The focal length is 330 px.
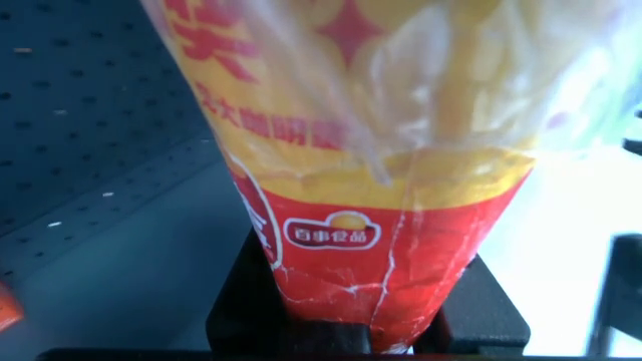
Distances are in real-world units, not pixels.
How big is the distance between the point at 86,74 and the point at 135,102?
4.8 centimetres

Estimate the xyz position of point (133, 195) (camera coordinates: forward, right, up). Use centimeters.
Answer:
(35.5, -20.2, -1.1)

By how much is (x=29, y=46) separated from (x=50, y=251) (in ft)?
0.60

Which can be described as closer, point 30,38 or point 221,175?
point 30,38

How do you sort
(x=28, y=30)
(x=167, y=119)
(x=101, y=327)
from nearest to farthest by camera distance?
(x=28, y=30) → (x=101, y=327) → (x=167, y=119)

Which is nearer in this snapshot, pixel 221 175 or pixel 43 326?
pixel 43 326

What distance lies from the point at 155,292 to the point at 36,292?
0.328ft

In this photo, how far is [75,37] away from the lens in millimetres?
247

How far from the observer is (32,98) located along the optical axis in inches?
9.57

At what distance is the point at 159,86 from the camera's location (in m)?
0.32

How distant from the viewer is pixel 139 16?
0.28 m

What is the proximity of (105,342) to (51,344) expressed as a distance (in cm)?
3.9

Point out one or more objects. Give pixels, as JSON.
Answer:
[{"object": "chips can", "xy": [381, 201]}]

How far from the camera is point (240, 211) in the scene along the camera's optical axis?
386mm

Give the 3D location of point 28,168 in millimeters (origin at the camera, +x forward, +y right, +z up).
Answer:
(263, -234, 12)

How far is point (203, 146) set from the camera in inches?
15.84

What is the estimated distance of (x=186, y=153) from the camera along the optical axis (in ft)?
1.27

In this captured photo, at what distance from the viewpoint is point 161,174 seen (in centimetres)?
37.1
